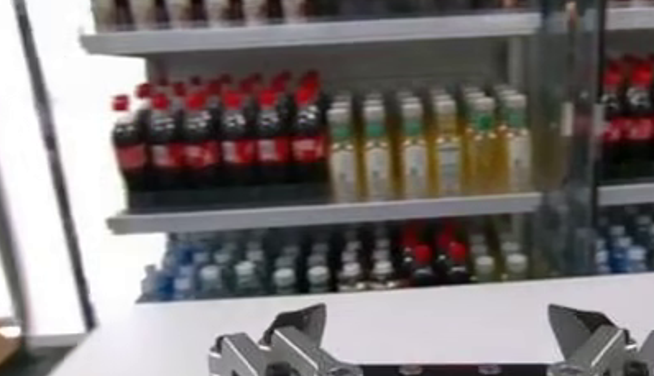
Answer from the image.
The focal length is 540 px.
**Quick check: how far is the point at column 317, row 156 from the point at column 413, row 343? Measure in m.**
Around 0.66 m, point to point.

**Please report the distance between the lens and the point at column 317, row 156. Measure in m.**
Around 1.12 m.

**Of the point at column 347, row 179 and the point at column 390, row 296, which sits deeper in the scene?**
The point at column 347, row 179, I'd say.

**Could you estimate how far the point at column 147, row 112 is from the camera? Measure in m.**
Around 1.16 m.

